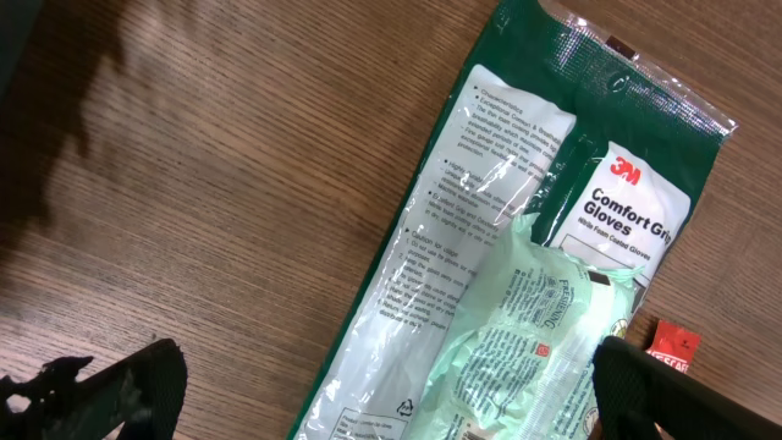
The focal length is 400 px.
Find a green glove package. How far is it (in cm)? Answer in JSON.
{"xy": [577, 139], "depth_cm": 18.0}
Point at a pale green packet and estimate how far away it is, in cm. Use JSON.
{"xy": [541, 304], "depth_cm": 15.1}
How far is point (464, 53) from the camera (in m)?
0.18
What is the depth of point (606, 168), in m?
0.18
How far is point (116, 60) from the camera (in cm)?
16.0
